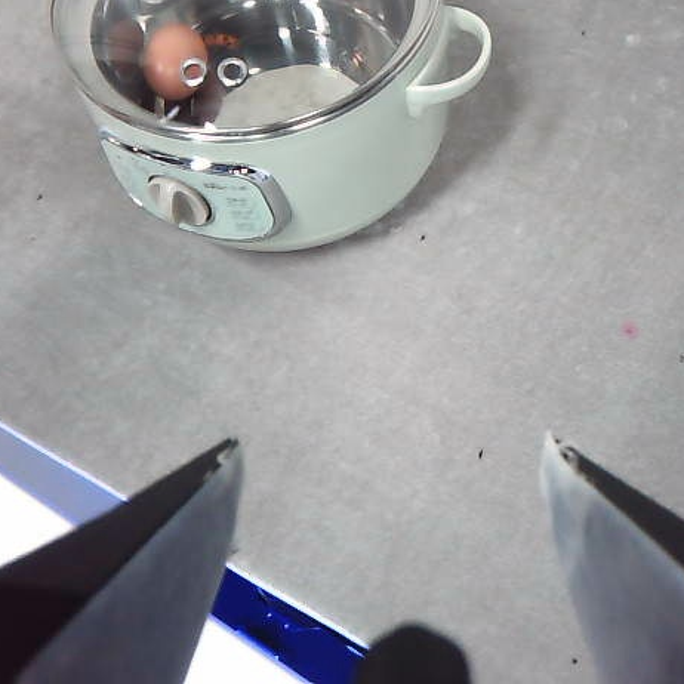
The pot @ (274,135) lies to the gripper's left.
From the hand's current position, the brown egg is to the left.
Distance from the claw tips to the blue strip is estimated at 0.301 metres.
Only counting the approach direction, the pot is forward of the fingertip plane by 0.266 metres.
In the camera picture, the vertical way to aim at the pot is up.
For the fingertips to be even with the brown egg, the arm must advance 0.377 metres.
